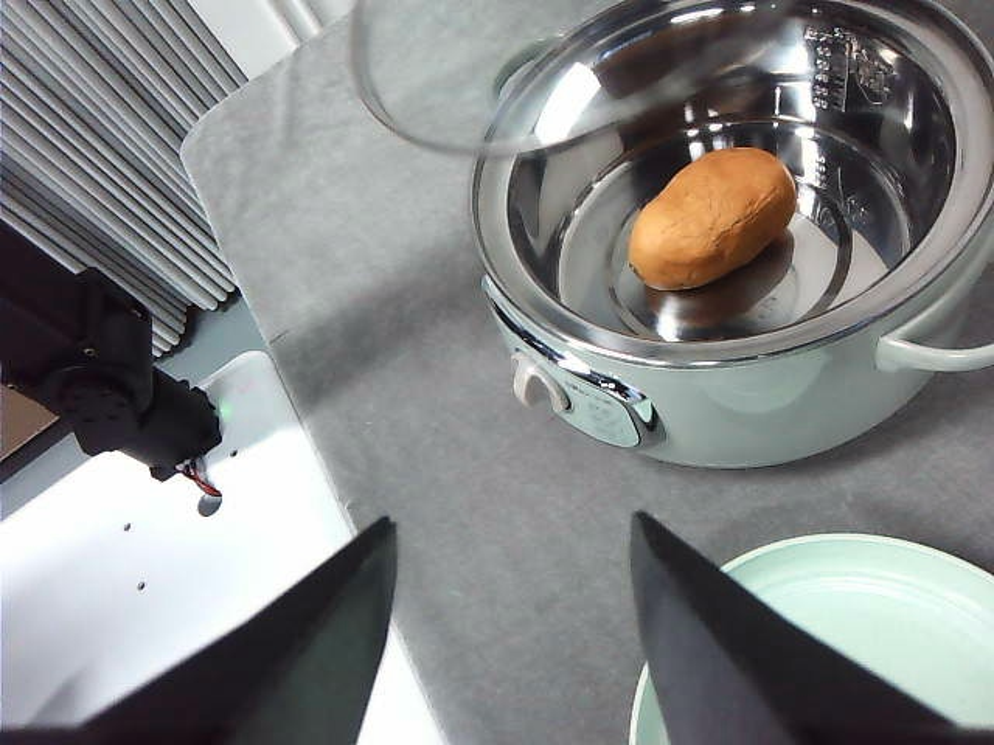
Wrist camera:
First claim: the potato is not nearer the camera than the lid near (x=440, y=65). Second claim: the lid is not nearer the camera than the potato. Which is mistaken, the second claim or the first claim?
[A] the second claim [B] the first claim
B
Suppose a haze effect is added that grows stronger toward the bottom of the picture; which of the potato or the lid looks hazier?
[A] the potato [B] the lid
A
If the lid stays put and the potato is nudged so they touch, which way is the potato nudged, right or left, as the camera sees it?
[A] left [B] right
A
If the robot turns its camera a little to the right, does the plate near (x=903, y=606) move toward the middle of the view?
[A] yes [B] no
A
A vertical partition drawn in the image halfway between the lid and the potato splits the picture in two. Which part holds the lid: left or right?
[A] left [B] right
A
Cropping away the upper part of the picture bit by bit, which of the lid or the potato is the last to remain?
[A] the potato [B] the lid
A
